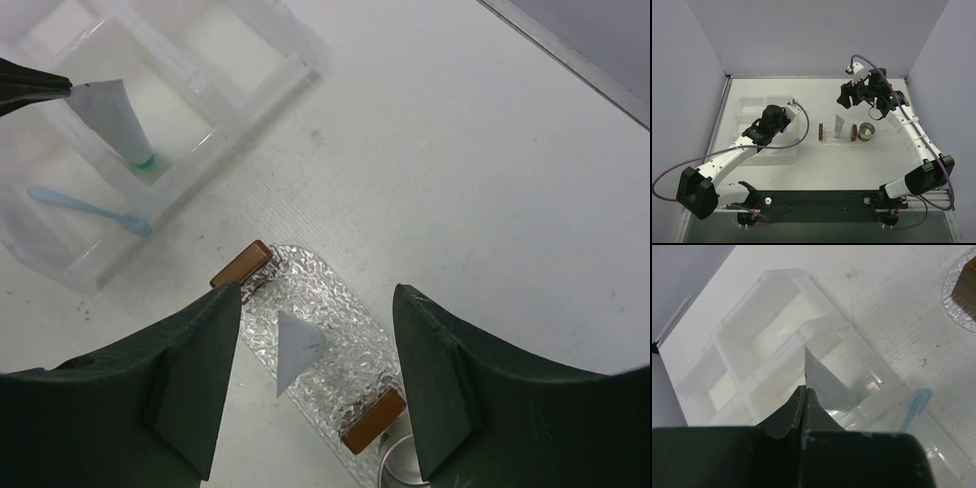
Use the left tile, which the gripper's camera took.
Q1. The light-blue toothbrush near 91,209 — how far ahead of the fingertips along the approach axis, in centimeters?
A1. 24.3

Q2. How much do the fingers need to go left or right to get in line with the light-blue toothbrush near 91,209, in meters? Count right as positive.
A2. -0.263

